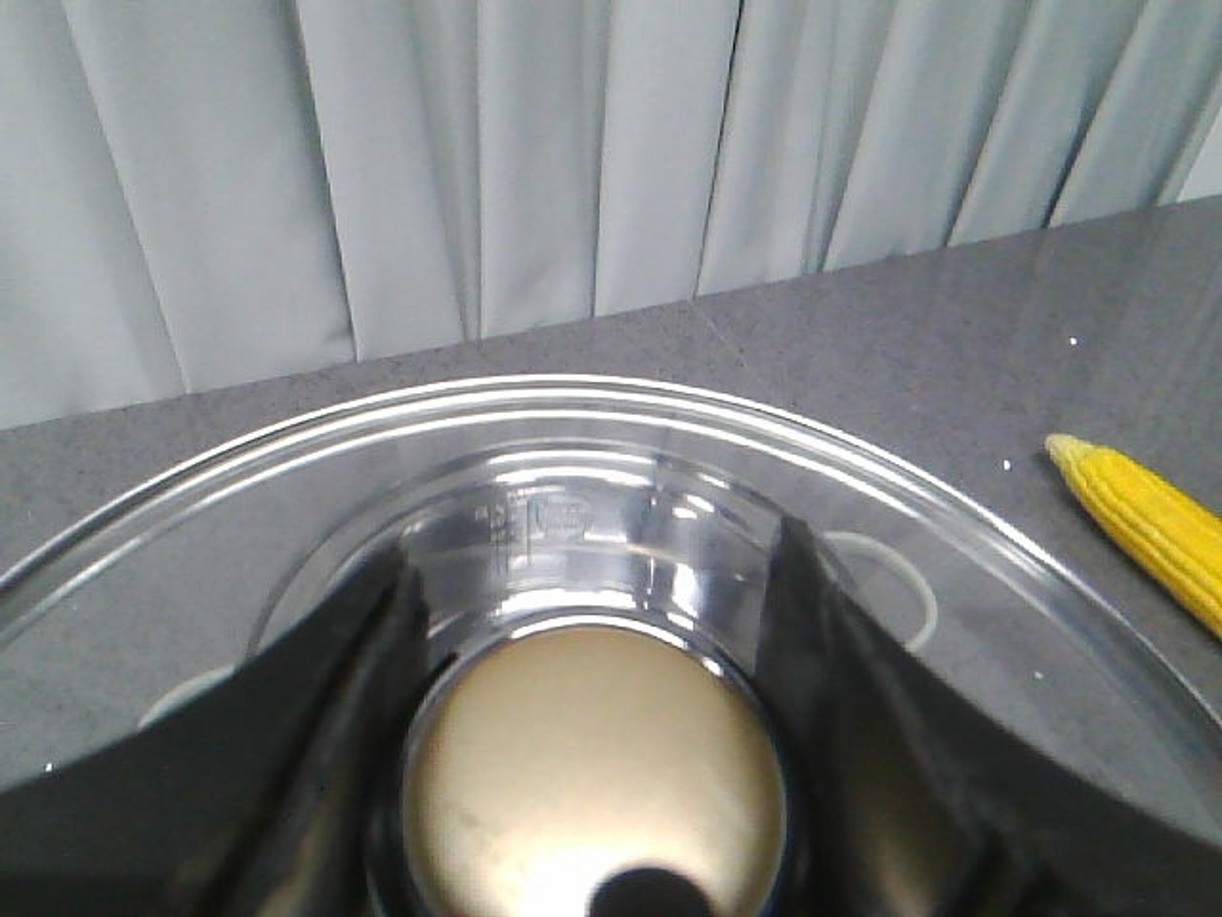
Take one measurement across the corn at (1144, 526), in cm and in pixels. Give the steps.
Actual size ≈ 4.8 cm
Opposite edges: (1123, 549), (1179, 489)
Apparent size = √((1179 − 1123)² + (549 − 489)²) = 82 px
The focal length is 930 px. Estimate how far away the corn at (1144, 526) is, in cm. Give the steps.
Distance from the camera = focal length × actual size ÷ apparent size = 930 × 4.8 ÷ 82 = 54.4 cm
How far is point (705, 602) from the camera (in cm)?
18.0
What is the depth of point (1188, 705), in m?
0.140
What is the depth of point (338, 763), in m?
0.086
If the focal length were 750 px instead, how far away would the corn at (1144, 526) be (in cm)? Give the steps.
Distance from the camera = focal length × actual size ÷ apparent size = 750 × 4.8 ÷ 82 = 43.9 cm
